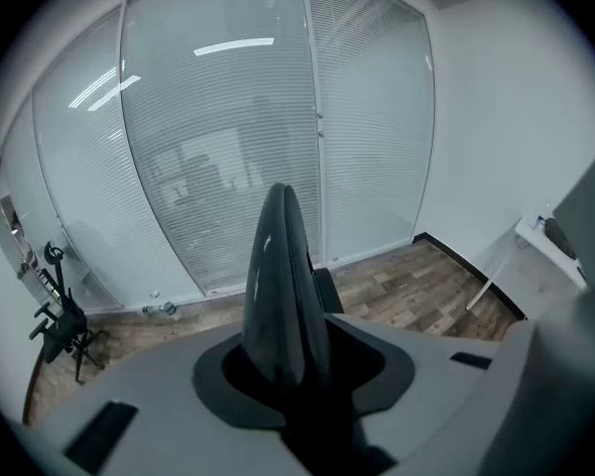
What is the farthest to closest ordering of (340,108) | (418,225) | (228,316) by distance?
(418,225), (228,316), (340,108)

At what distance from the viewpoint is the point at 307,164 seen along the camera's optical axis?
3.072 ft

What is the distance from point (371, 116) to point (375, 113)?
0.147ft

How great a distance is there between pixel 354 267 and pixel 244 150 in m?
1.363

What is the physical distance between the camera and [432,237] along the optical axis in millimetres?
1472

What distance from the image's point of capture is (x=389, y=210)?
1309mm

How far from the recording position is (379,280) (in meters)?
1.264

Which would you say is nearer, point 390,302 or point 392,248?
point 390,302

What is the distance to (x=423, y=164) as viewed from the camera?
3.743 ft

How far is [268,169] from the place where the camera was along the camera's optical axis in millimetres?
901

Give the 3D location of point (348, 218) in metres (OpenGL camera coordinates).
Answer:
(0.425, 0.166, -1.235)

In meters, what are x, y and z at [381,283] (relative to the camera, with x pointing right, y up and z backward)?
(0.754, -0.411, -1.229)

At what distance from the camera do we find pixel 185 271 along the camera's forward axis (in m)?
1.112

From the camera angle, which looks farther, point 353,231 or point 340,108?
point 353,231

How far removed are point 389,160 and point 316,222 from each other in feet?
2.597

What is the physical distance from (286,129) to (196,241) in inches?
38.48

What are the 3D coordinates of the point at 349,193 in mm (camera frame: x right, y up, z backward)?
(397, 347, -1113)

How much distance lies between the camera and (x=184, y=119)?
619mm

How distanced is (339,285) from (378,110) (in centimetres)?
142.8

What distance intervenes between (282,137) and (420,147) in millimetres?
1230

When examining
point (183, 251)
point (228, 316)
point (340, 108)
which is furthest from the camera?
point (228, 316)

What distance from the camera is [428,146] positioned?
1049 mm
